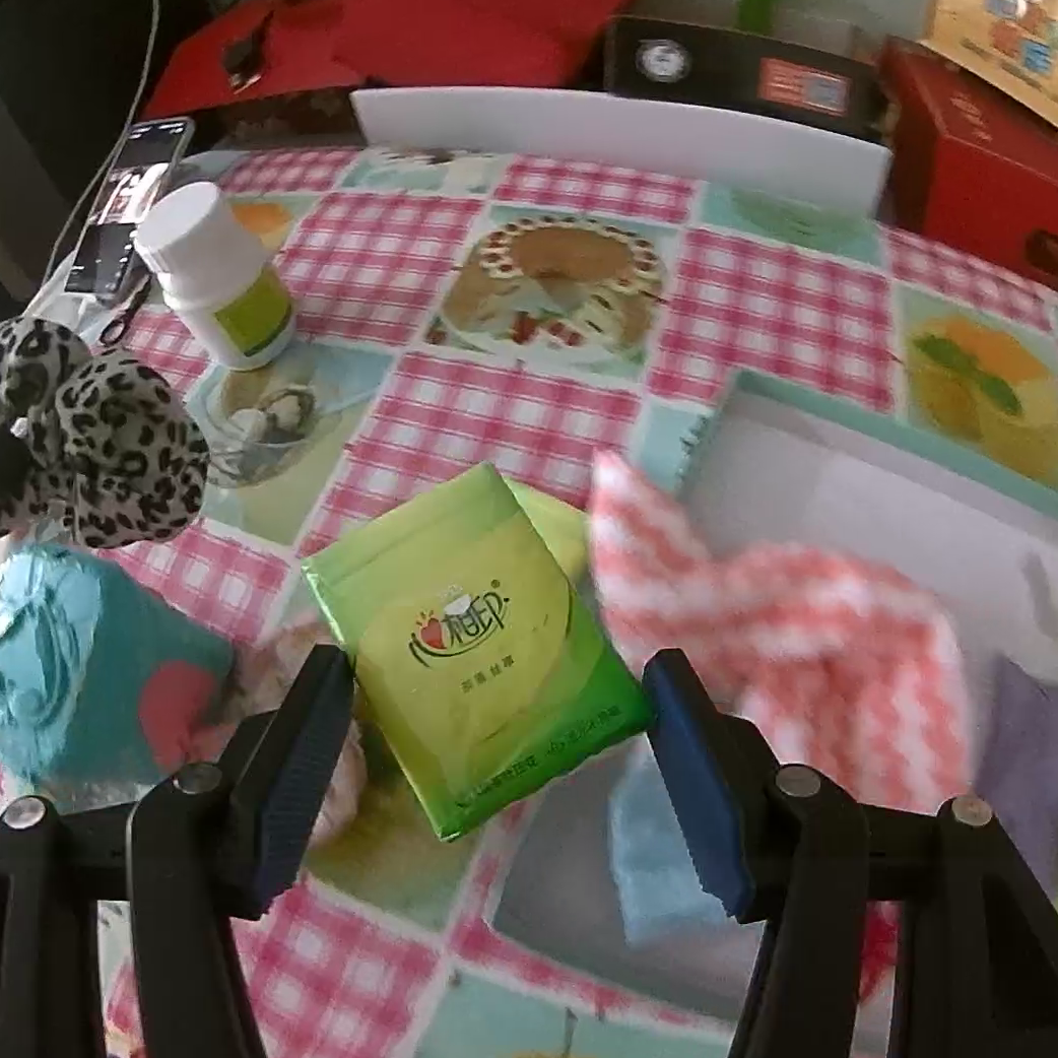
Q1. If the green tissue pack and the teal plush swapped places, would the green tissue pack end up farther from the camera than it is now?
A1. Yes.

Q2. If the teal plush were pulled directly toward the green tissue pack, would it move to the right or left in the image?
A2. Right.

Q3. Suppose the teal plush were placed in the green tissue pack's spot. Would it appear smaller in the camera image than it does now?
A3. No.

